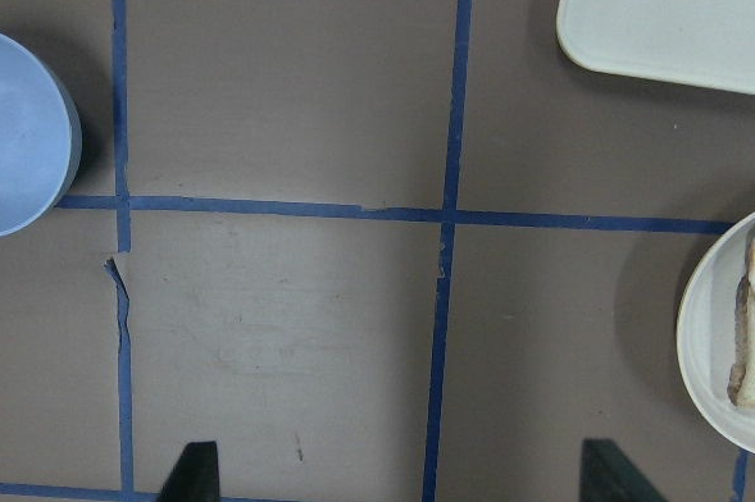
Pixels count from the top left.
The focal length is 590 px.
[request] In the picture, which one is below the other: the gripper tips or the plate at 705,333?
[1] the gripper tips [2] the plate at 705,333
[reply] 1
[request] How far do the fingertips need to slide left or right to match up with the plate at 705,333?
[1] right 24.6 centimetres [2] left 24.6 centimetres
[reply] 1
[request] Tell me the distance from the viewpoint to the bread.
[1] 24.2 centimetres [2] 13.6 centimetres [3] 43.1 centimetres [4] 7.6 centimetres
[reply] 3
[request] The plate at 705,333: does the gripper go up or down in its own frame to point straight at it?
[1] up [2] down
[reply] 2
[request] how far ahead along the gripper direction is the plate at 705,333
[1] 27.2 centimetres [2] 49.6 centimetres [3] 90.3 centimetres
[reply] 1
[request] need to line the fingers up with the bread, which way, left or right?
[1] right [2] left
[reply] 1
